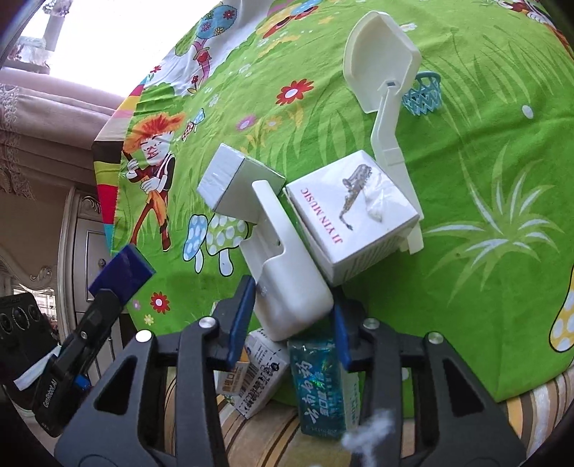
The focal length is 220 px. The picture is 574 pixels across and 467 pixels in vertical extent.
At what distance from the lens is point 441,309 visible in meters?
0.088

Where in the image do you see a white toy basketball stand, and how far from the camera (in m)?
[384,64], 0.087 m

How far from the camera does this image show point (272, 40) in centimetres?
22.3

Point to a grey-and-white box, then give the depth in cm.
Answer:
(233,179), 12.8 cm

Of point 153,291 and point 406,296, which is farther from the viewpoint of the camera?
point 153,291

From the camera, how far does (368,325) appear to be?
0.243 feet

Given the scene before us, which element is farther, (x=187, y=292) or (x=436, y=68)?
(x=187, y=292)

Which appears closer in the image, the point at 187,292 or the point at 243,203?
the point at 243,203

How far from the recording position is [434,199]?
10.0 cm

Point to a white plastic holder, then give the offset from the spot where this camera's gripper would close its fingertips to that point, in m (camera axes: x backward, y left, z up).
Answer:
(283, 272), offset (0.036, 0.004, 0.015)

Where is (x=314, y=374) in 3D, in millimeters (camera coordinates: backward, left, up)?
(-94, -12, -78)

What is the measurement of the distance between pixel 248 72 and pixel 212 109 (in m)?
0.072

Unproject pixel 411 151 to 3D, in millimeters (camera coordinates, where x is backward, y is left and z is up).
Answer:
(-109, -70, 41)

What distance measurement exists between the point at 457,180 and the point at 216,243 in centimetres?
19.3

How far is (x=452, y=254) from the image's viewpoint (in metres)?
0.090

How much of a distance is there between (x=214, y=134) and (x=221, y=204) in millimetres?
147

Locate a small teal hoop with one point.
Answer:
[423, 93]

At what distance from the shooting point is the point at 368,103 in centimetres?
12.1

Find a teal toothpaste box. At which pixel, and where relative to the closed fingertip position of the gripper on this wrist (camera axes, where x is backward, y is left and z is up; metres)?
[319, 388], offset (0.038, -0.014, -0.049)

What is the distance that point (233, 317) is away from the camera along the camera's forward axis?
0.082 m

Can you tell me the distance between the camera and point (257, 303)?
4.46 inches

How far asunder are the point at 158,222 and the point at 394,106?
320 millimetres

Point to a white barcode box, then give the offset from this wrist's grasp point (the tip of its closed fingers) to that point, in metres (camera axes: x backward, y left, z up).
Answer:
(259,377), offset (0.013, 0.021, -0.062)
